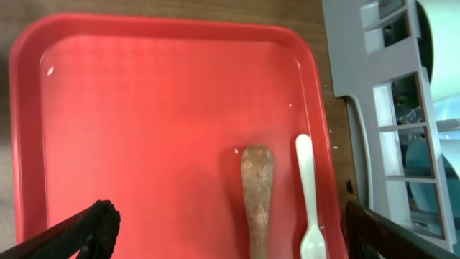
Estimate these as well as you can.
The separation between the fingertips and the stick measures 13.7 cm.
